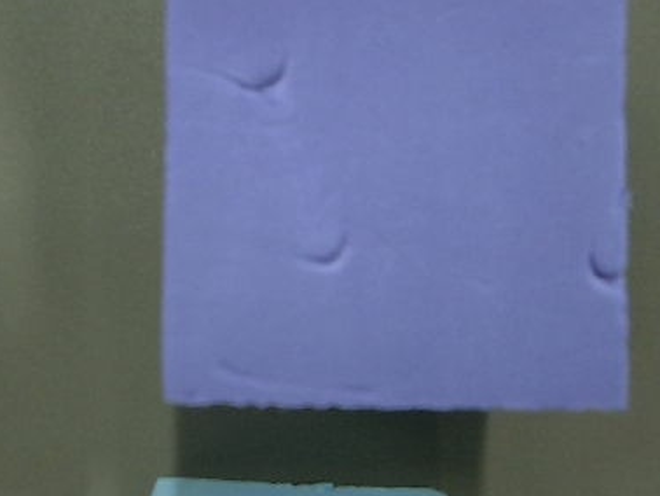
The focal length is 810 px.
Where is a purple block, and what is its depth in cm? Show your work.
Location: (398, 213)
Edges: (166, 180), (625, 180)
Size in the image = 625 - 166 = 459 px
True size: about 6.0 cm
Depth = focal length * true size / size in the image = 810 * 6.0 / 459 = 10.6 cm
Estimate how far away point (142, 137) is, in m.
0.17
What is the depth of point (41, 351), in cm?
16.7
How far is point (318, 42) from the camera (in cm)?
10.6
